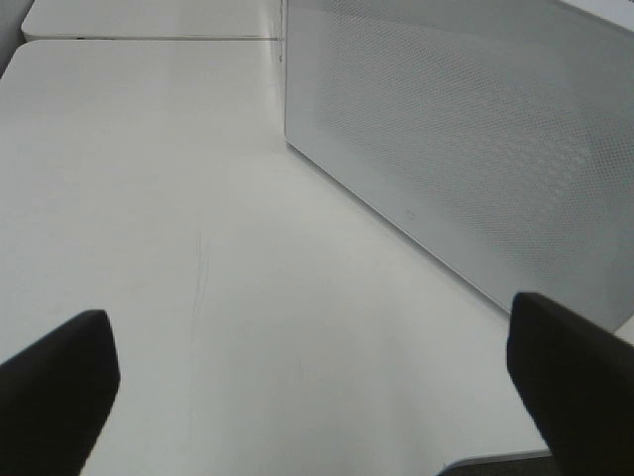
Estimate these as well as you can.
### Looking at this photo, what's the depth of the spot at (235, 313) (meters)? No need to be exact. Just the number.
0.41

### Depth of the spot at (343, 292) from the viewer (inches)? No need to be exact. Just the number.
17

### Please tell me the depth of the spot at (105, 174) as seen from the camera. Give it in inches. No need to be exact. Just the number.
20

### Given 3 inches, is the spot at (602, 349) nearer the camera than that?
Nope

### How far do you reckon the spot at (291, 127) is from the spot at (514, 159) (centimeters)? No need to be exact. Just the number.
25

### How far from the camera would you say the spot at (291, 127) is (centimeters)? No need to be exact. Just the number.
51

